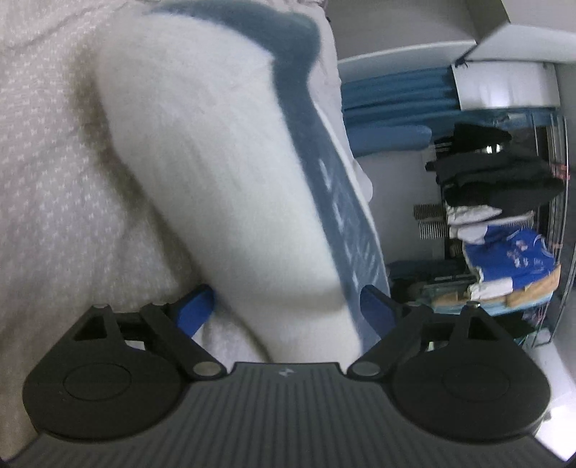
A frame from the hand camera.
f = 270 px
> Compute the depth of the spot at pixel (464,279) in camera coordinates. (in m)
1.393
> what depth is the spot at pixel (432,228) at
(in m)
1.720
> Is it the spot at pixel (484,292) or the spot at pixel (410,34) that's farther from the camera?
spot at pixel (484,292)
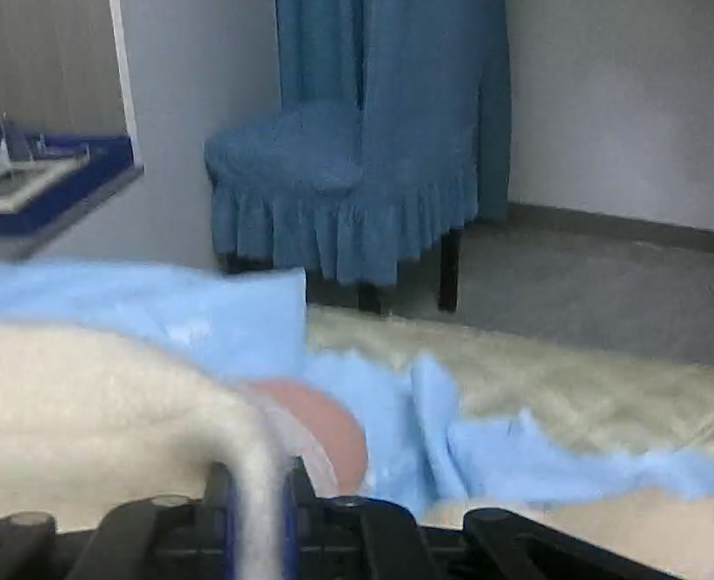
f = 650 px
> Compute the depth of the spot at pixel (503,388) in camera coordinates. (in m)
0.349
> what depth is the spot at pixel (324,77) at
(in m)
1.733
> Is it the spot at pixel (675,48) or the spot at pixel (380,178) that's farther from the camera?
spot at pixel (675,48)
